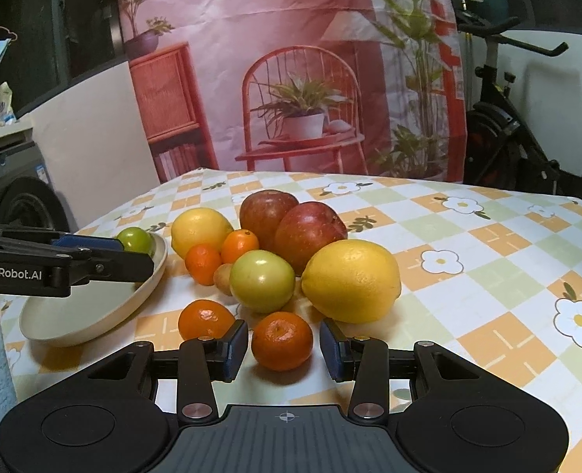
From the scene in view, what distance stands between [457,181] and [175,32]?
1.260m

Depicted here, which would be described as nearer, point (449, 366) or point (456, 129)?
point (449, 366)

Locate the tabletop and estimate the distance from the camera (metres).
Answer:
(492, 257), 0.221 metres

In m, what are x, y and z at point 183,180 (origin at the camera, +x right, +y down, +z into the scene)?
(-0.257, -0.138, 0.660)

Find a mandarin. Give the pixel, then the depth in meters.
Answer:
(282, 345), 0.146 meters

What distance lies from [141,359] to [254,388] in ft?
0.331

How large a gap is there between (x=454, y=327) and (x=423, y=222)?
6.28 inches

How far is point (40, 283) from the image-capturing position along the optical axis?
3.67 inches

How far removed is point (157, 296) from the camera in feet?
0.837

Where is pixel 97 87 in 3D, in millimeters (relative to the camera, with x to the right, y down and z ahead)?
(-839, -675, 949)

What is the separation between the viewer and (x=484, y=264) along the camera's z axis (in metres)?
0.216

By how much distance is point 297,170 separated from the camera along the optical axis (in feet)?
3.316

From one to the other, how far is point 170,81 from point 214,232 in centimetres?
76.9

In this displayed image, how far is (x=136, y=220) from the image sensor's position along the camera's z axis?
1.514 feet

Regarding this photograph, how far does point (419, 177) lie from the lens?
1.108m

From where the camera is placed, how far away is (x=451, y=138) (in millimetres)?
1050

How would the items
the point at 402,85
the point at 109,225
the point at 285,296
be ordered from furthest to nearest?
the point at 402,85 → the point at 109,225 → the point at 285,296

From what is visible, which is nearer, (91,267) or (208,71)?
(91,267)

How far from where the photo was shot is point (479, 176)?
3.654 feet

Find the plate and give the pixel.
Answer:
(102,312)
